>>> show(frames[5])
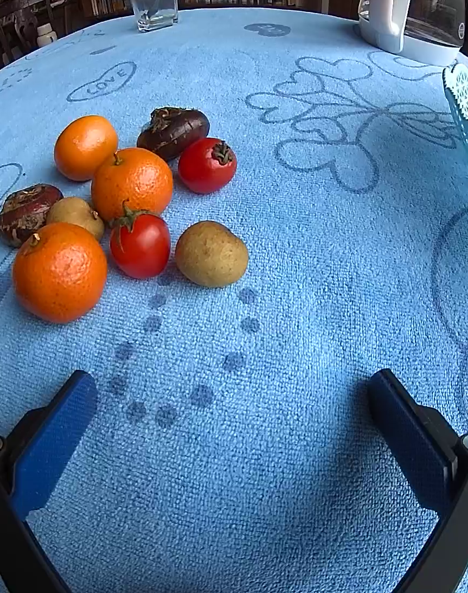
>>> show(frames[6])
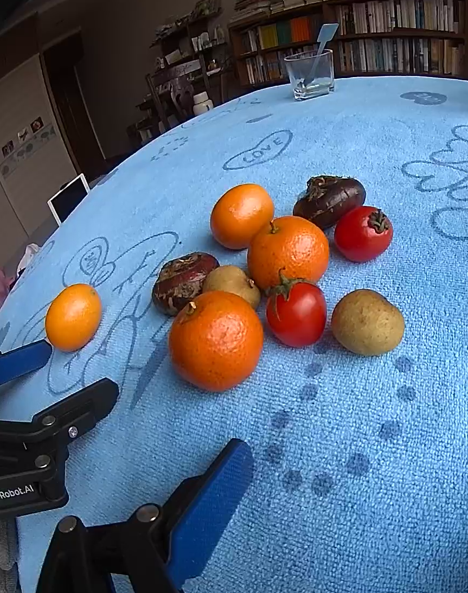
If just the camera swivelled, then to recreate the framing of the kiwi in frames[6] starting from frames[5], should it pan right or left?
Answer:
left
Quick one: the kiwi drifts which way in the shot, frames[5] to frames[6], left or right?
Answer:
right
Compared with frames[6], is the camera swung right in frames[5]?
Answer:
yes
